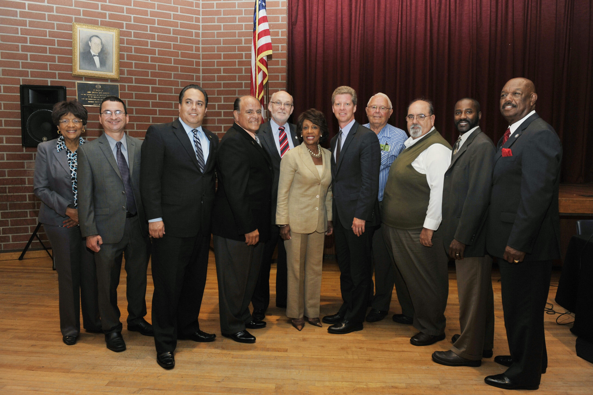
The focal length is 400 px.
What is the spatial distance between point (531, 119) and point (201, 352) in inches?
98.1

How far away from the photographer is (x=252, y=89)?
505 centimetres

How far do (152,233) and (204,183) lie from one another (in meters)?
0.45

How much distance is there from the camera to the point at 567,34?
5.21 metres

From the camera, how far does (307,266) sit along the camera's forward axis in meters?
3.09

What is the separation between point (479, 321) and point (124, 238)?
240 cm

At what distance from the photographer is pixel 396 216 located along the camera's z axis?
9.50 ft

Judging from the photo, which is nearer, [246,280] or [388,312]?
[246,280]

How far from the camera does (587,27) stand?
5.17 m

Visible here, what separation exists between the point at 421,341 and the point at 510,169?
1377 mm

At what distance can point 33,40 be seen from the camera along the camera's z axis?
5.07 meters

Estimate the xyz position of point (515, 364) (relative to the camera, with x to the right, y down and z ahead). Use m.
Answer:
(1.25, 0.96, 2.31)

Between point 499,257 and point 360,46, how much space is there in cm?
406

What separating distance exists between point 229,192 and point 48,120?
141 inches

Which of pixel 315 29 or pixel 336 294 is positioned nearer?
pixel 336 294

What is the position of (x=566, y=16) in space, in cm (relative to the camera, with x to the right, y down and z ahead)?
(346, -232, 518)

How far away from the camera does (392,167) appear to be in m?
2.95

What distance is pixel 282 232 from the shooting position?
3012 millimetres

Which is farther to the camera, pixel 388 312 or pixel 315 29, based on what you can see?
pixel 315 29

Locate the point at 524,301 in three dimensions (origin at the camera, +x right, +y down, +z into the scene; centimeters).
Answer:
(125, 57, 221)

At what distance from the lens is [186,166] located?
2.58m

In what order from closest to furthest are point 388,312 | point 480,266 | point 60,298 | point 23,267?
point 480,266 < point 60,298 < point 388,312 < point 23,267

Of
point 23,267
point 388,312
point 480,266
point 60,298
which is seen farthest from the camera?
point 23,267
